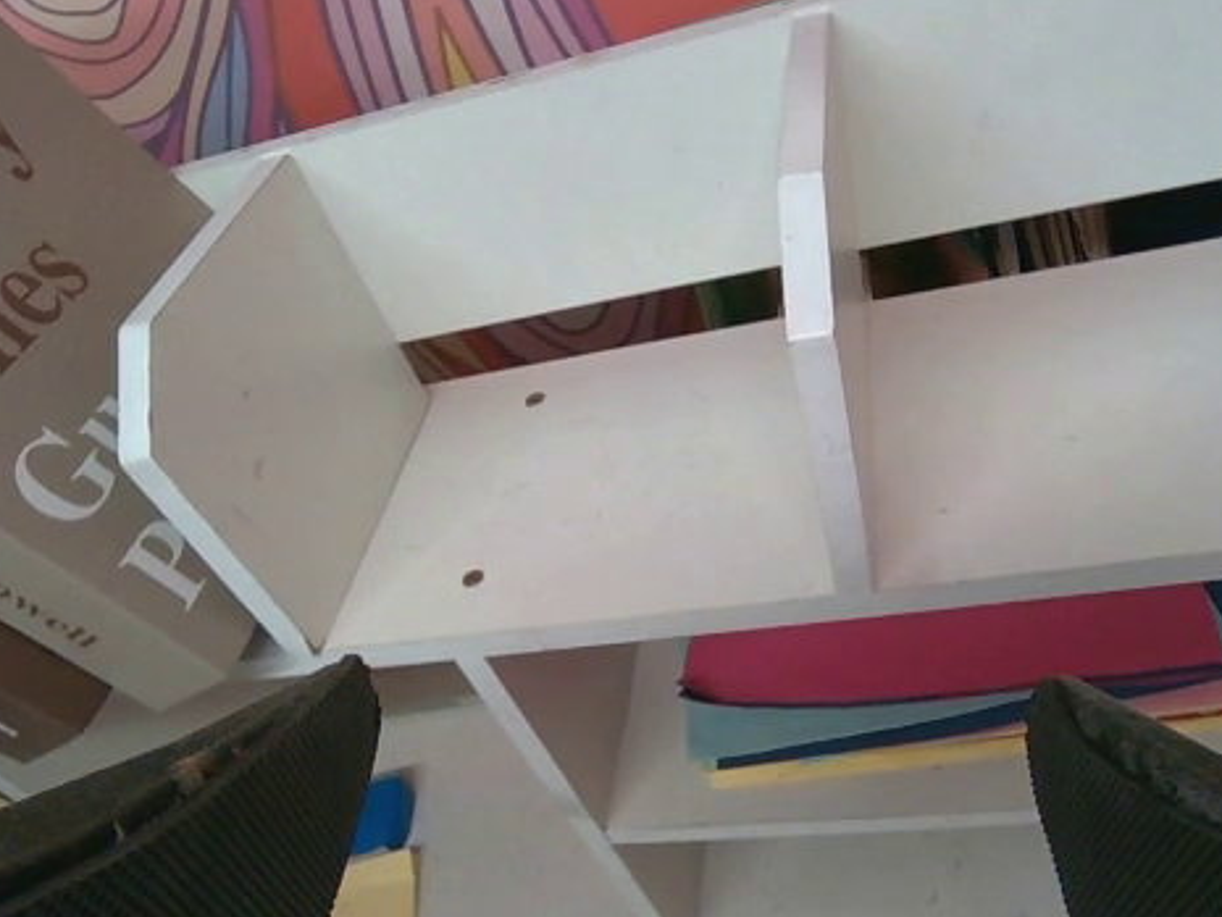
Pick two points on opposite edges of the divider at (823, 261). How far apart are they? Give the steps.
True size ≈ 17.0 cm
Endpoints: (810, 14), (841, 592)
Size in pixels = sqrt((841 - 810)^2 + (592 - 14)^2) = 579 px
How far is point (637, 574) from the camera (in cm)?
32.9
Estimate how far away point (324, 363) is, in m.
0.364
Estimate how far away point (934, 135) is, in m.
0.334
